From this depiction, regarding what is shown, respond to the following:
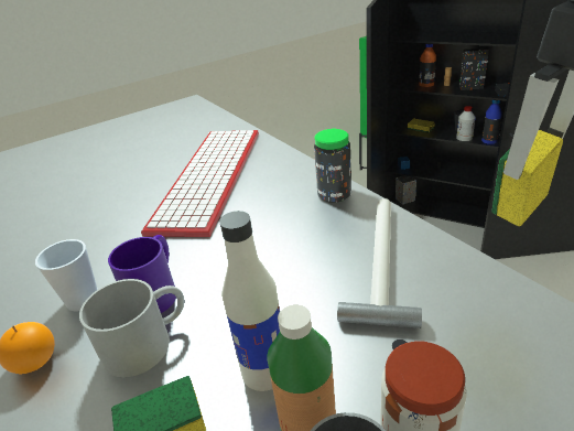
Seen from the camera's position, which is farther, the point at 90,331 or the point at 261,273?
the point at 90,331

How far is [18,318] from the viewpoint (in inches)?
27.47

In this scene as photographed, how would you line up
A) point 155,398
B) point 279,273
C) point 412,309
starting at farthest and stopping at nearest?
point 279,273, point 412,309, point 155,398

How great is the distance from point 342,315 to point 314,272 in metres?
0.117

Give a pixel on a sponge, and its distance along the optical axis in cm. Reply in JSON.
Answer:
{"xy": [156, 421], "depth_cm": 49.1}

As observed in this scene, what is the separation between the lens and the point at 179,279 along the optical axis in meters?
0.732

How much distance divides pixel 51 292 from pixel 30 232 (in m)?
0.217

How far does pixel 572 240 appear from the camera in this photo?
1.928 metres

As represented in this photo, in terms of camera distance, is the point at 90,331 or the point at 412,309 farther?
the point at 412,309

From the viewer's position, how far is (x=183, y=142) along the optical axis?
3.845 feet

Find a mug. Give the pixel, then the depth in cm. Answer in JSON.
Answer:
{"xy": [133, 337], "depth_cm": 55.7}

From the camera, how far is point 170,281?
67.5cm

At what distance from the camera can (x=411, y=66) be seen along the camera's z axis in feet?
6.875

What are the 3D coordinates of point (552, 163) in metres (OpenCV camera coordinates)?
(0.307, -0.060, 0.513)

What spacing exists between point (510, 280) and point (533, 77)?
1.103 ft

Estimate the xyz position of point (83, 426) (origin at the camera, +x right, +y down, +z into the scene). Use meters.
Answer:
(-0.236, 0.244, 0.537)

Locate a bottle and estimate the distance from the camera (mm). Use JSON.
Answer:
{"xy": [249, 301], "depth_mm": 468}

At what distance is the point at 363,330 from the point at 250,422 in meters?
0.187

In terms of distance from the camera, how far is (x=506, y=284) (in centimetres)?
64.7

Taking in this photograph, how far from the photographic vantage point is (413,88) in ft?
6.525
